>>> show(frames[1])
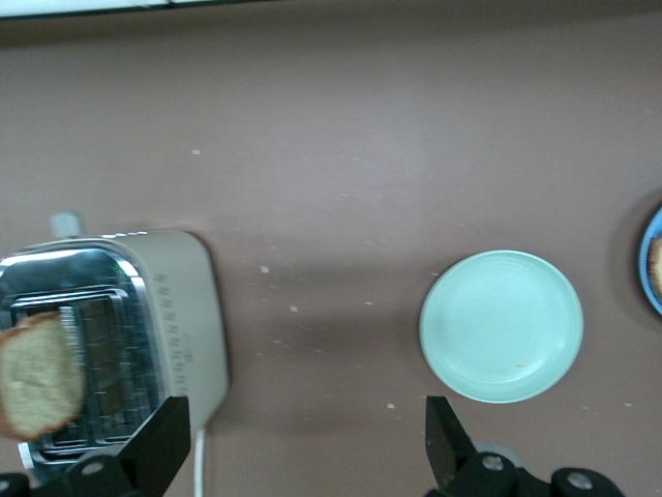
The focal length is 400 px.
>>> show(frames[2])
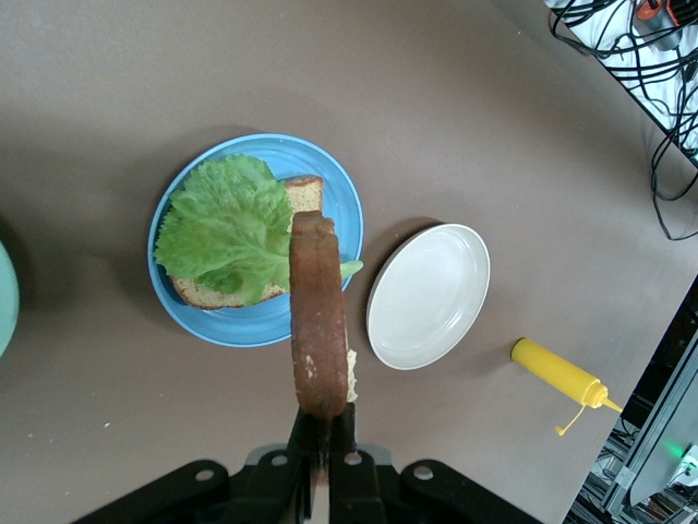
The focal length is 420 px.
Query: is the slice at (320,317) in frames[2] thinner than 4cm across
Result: yes
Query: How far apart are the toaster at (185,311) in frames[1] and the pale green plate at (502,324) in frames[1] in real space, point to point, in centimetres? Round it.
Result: 39cm
